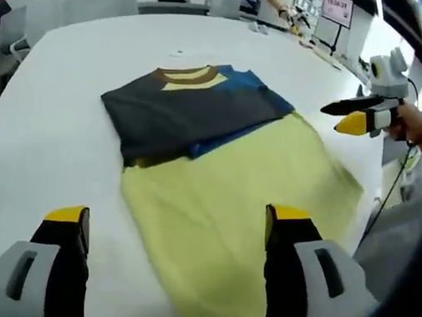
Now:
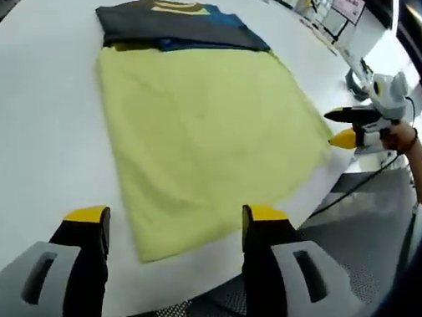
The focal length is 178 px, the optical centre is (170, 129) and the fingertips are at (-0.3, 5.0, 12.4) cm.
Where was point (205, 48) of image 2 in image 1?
[234, 139]
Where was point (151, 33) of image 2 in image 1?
[176, 138]
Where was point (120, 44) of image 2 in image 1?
[143, 159]
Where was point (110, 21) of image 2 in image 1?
[123, 118]
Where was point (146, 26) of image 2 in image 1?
[166, 125]
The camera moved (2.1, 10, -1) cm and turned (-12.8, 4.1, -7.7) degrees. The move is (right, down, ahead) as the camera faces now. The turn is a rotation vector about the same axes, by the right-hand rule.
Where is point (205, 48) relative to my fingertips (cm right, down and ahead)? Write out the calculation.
Same point in image 1: (234, 139)
Lens distortion: too large to triangulate
Depth by eye ≈ 26.0 cm
Right of the camera ≈ 5.7 cm
Down from the camera ≈ -13.1 cm
From the fingertips = (right, down, depth) − fingertips = (5.7, -13.1, 26.0) − (-0.3, 5.0, 12.4) = (6.0, -18.1, 13.6) cm
Between the fingers? no
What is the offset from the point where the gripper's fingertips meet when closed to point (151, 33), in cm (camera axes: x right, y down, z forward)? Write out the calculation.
Same point in image 1: (176, 138)
Lens distortion: too large to triangulate
Depth by eye ≈ 23.1 cm
Right of the camera ≈ -2.8 cm
Down from the camera ≈ -14.1 cm
From the fingertips = (right, down, depth) − fingertips = (-2.8, -14.1, 23.1) − (-0.3, 5.0, 12.4) = (-2.5, -19.1, 10.7) cm
Between the fingers? no
